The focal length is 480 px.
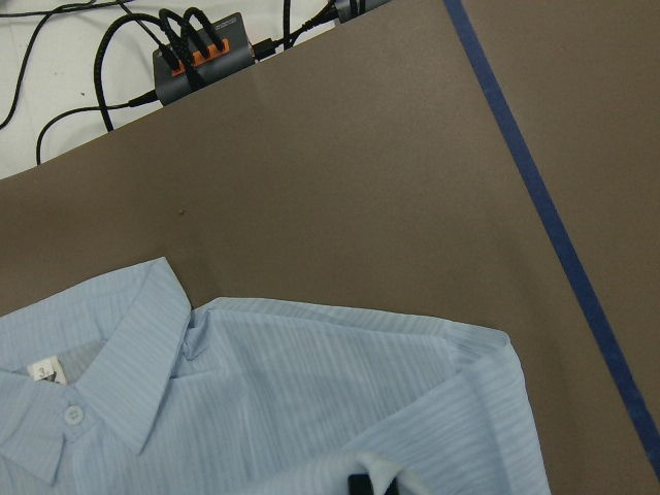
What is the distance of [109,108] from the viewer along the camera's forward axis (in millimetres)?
454

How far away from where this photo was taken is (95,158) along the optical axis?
1.130ft

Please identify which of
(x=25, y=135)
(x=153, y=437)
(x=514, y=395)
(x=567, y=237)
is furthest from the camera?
(x=25, y=135)

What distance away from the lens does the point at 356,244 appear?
297 mm

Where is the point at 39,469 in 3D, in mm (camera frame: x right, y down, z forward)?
(-192, 148, 313)

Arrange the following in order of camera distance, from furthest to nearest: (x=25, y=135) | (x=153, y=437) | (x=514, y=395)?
(x=25, y=135)
(x=153, y=437)
(x=514, y=395)

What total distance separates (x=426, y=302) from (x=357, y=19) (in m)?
0.195

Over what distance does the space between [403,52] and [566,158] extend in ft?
0.400

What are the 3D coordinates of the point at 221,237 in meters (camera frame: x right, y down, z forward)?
(-0.073, -0.006, 0.316)

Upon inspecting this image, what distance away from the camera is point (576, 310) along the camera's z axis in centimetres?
26.6

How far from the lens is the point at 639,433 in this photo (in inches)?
9.83

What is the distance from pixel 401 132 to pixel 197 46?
0.215 meters

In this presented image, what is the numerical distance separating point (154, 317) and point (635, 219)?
29.4 cm

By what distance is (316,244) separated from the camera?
0.302 meters

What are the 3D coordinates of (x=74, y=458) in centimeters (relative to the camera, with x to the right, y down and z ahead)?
(-16.7, 13.9, 31.0)

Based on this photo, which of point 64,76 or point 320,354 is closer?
point 320,354

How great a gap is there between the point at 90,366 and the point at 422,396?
0.712 ft

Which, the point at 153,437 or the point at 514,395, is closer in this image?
the point at 514,395

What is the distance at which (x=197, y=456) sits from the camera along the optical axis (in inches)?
11.57

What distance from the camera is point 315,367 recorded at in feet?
0.944

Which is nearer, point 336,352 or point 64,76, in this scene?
point 336,352

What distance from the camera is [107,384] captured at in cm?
31.2

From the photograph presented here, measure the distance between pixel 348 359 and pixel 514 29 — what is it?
230 mm
